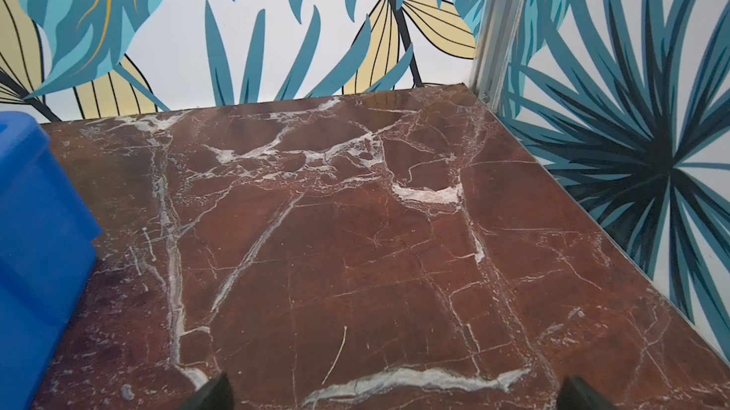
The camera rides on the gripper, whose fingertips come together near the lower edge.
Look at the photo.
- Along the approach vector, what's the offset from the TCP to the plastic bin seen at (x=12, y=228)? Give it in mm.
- Approx. 81 millimeters
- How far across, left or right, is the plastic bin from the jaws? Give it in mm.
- Left by 184 millimeters
